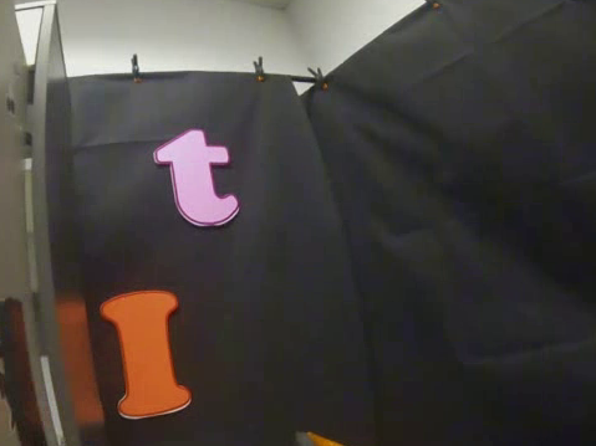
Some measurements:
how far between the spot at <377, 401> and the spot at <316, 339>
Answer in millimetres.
266 mm
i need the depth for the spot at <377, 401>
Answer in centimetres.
94.3 cm
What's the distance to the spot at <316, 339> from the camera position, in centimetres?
94.3 cm
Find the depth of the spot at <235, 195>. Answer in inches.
39.2 in
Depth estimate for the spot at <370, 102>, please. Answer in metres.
1.090 m
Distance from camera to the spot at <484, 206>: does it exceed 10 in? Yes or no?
Yes
